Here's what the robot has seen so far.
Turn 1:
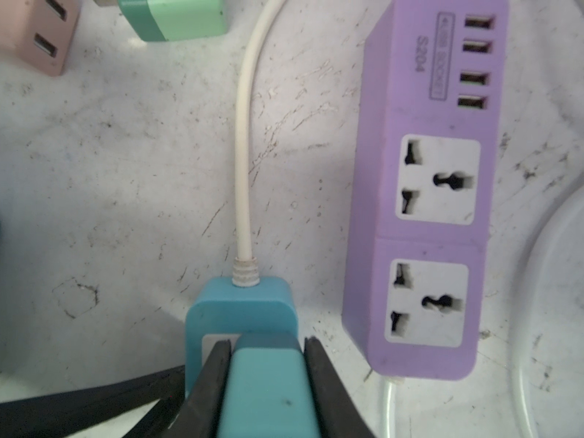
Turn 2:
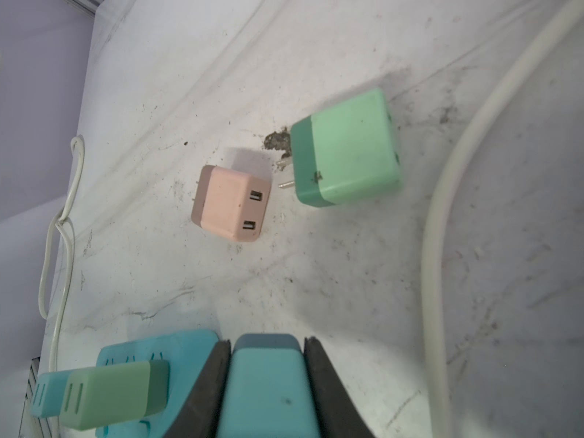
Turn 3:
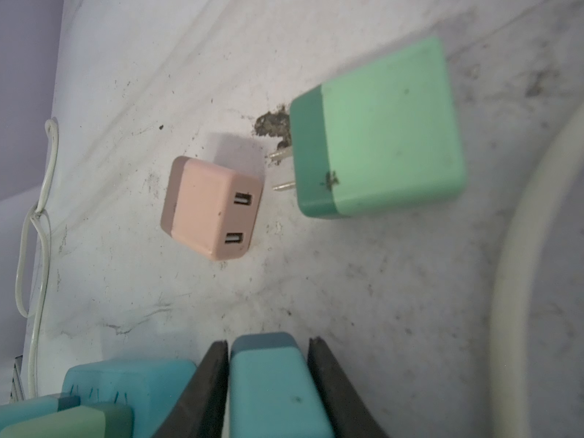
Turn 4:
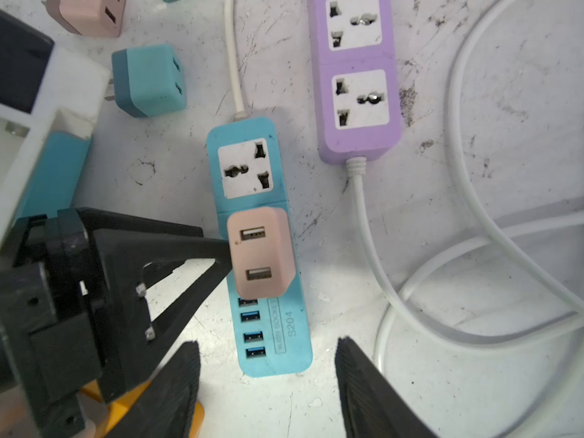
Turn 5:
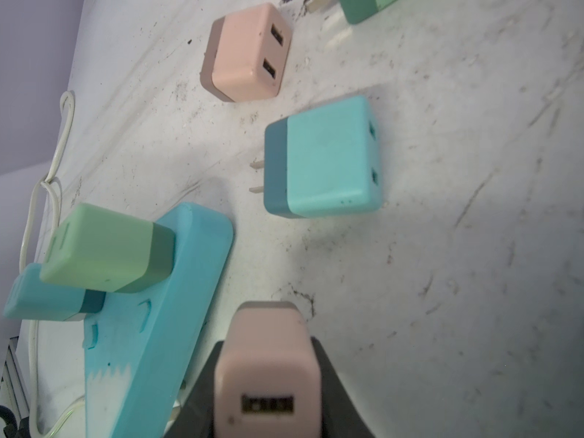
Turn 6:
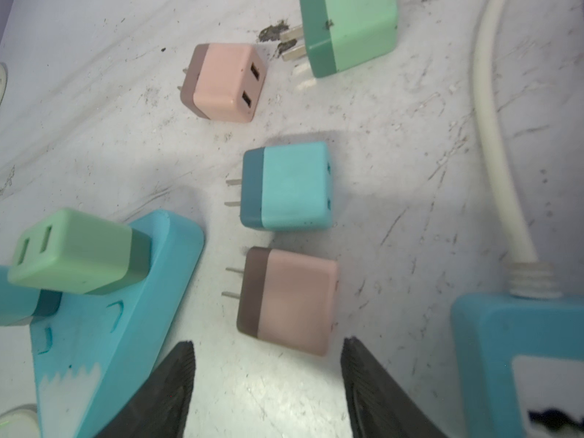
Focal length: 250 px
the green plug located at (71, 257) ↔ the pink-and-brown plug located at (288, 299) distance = 9 centimetres.
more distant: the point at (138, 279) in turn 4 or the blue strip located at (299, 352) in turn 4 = The blue strip located at (299, 352) in turn 4.
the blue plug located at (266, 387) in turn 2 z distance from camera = 7 centimetres.
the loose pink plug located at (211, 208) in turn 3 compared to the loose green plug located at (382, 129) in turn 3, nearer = The loose green plug.
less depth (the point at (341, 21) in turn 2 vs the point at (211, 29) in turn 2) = The point at (341, 21) in turn 2.
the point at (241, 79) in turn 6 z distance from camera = 15 centimetres.
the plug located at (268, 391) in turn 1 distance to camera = 7 centimetres.
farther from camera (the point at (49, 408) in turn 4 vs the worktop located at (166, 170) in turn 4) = The worktop located at (166, 170) in turn 4.
